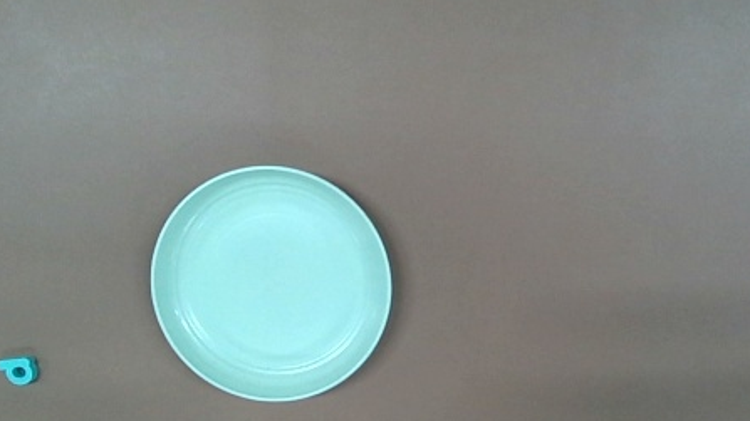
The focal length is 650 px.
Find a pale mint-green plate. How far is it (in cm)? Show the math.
Position in the image: (270, 279)
Endpoints: (151, 283), (391, 283)
Apparent span = 391 − 151 = 240 px
True span ≈ 19.9 cm
Depth = focal length × true span / apparent span = 650 × 19.9 / 240 = 53.9 cm
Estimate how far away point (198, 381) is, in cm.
58.0
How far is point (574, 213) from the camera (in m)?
0.55
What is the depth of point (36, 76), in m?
0.53
